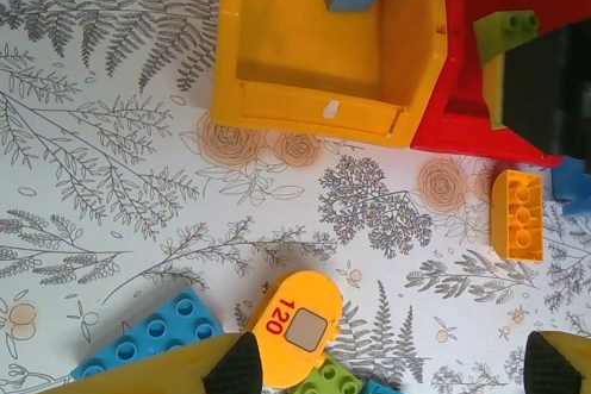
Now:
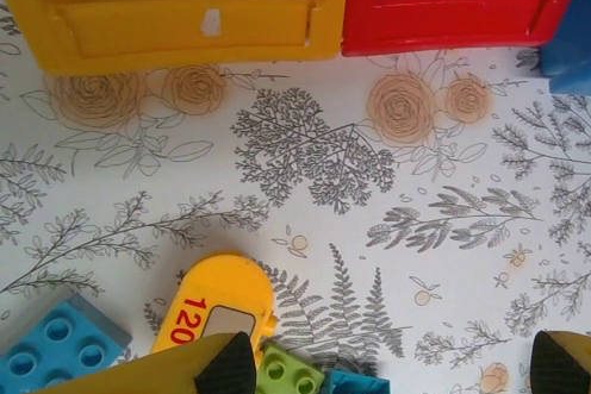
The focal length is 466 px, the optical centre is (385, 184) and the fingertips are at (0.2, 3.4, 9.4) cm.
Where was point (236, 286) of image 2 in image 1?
[318, 295]
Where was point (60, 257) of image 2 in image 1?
[183, 256]
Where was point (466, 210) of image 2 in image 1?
[482, 271]
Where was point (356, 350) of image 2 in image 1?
[387, 370]
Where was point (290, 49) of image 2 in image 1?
[376, 136]
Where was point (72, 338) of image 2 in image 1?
[192, 316]
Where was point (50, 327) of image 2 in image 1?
[180, 305]
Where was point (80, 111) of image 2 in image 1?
[216, 150]
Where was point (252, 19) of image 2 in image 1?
[358, 110]
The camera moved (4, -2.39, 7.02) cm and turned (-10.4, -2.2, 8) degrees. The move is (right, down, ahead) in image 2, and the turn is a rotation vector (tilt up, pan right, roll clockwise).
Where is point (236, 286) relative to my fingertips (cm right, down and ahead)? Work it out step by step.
Same point in image 1: (318, 295)
Lens distortion: small
Without the rotation = (318, 295) rotated by (10.4, 2.2, -8) degrees = (348, 215)
Parallax in x = 348 - 236 = 112 px
Pixels from centre = 348 - 385 = -37 px
Depth = (focal length * move right - pixels from centre * move ahead) / parallax = (466 * 4 - (-37) * 7.02) / 112 = (1864 - (-259.74)) / 112 = 2123.74 / 112 = 19.0 cm
Right of the camera = (x - centre x) * depth / focal length = (236 - 385) * 19.0 / 466 = -6.1 cm
Down from the camera = (y - centre y) * depth / focal length = (286 - 184) * 19.0 / 466 = 4.2 cm
Offset = (right, down, depth) - fingertips = (-6.1, 4.2, 19.0) - (0.2, 3.4, 9.4) = (-6.3, 0.8, 9.6) cm
Between the fingers? no
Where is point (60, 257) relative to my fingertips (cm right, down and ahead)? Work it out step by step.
Same point in image 1: (183, 256)
Lens distortion: small
Without the rotation = (183, 256) rotated by (10.4, 2.2, -8) degrees = (213, 196)
Parallax in x = 213 - 60 = 153 px
Pixels from centre = 213 - 385 = -172 px
Depth = (focal length * move right - pixels from centre * move ahead) / parallax = (466 * 4 - (-172) * 7.02) / 153 = (1864 - (-1207.44)) / 153 = 3071.44 / 153 = 20.1 cm
Right of the camera: about -14.2 cm
Down from the camera: about 3.2 cm
Offset = (right, down, depth) - fingertips = (-14.2, 3.2, 20.1) - (0.2, 3.4, 9.4) = (-14.4, -0.2, 10.7) cm
Between the fingers? no
